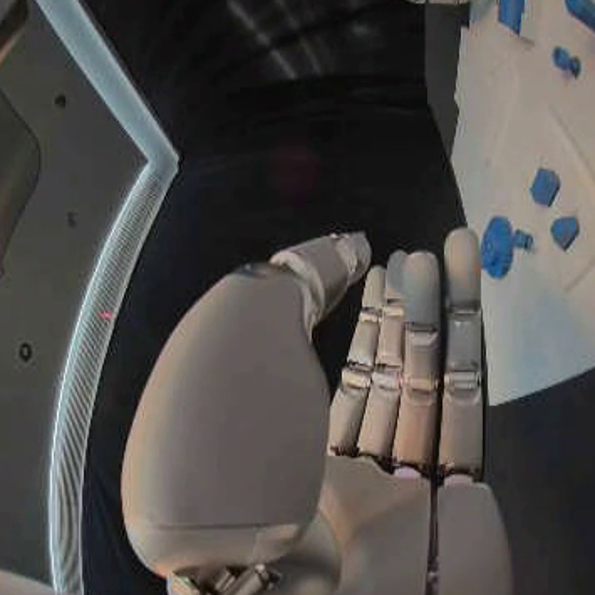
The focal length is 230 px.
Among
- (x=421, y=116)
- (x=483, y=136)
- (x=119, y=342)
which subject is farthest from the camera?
(x=119, y=342)

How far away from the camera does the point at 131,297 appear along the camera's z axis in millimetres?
1254

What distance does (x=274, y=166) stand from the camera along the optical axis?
108.2cm

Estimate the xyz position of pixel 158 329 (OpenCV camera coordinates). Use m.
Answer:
(-0.732, 0.121, 1.058)

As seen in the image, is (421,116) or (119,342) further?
(119,342)

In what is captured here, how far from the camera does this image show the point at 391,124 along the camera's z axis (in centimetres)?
90.6

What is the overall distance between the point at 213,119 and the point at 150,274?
949 mm

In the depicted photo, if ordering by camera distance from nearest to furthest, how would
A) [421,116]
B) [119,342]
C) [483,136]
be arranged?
[483,136] → [421,116] → [119,342]

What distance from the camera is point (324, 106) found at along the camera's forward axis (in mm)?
1105

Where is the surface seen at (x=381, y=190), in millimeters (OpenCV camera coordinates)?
(320, -339, 811)

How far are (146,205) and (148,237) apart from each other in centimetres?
19.3

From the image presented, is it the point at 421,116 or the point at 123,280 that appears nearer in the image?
the point at 421,116

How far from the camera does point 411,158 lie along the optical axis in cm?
80.0

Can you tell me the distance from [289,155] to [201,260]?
0.603m

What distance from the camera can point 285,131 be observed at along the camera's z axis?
3.756ft

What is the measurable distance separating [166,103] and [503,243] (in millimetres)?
2048

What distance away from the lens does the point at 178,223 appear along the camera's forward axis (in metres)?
1.264

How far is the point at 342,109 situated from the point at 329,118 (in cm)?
8.5

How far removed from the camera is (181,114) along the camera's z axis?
1.396 m

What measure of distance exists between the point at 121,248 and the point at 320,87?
1.474 m

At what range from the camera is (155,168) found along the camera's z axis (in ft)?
4.647

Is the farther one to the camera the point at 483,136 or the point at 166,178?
the point at 166,178

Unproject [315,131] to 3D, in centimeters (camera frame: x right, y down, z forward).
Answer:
(8.8, -68.7, 105.8)
